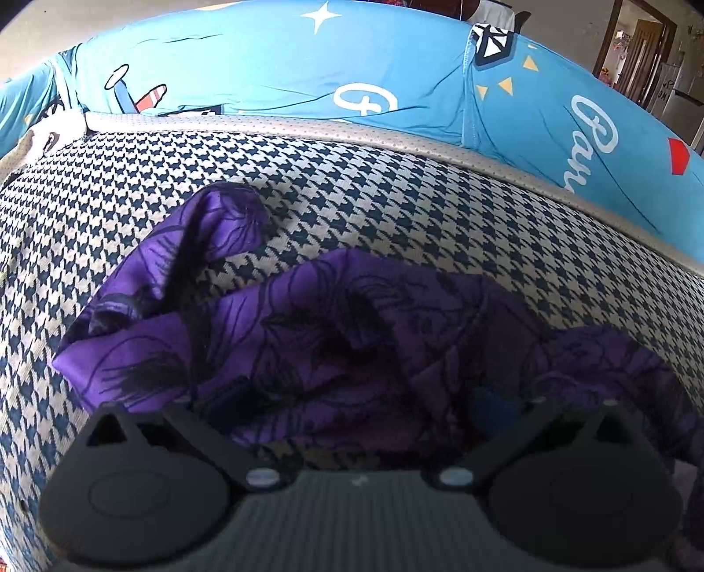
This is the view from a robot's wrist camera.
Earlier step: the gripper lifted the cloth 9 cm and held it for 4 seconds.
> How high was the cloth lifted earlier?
The cloth was lifted 9 cm.
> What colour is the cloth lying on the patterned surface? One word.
Purple
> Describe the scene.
A crumpled purple cloth with a dark leafy pattern lies on a surface covered in a black and pale houndstooth pattern. Behind it is a bright blue padded edge printed with white letters, a star and other shapes. Two dark gripper fingers show at the bottom, and a doorway is visible at the top right.
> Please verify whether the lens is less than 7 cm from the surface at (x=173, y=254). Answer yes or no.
no
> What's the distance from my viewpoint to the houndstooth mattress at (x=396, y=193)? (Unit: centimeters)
28.6 cm
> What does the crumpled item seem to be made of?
Thin, soft fabric
